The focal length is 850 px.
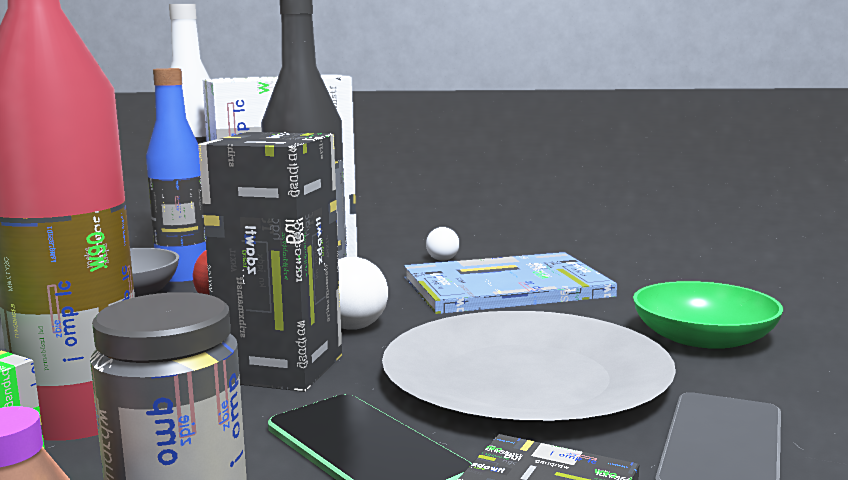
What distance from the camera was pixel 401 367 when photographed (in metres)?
0.661

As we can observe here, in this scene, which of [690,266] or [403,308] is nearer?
[403,308]

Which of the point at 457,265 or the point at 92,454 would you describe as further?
the point at 457,265

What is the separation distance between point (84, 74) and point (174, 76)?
0.375 meters

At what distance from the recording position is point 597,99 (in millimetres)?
3287

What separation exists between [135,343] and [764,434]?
1.321ft

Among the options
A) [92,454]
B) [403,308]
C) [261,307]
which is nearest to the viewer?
[92,454]

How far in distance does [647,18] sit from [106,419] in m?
3.677

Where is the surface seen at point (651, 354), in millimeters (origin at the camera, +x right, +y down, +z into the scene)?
(181, 91, 678)

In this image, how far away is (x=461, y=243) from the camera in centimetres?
110.3

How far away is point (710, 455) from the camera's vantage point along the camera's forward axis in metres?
0.533

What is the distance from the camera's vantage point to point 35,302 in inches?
21.96

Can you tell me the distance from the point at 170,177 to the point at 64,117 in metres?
0.388

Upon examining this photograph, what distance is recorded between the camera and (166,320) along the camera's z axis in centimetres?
39.9

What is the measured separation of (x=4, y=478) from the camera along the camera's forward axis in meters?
0.343

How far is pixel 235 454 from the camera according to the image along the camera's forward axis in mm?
421

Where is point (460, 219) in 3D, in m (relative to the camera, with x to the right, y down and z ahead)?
(0.053, -0.030, 1.242)
